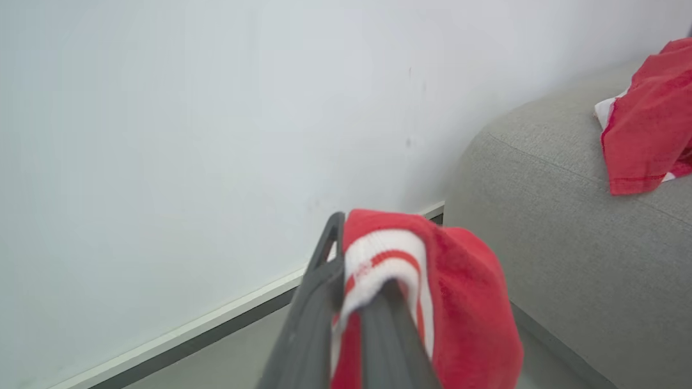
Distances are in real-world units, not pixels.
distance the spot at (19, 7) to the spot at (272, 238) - 38 centimetres.
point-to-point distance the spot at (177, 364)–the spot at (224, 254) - 21 centimetres.
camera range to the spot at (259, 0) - 35 centimetres.
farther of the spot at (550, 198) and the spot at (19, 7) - The spot at (550, 198).
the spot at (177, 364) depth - 49 centimetres.
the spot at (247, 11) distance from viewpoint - 35 centimetres.
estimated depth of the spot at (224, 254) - 47 centimetres.
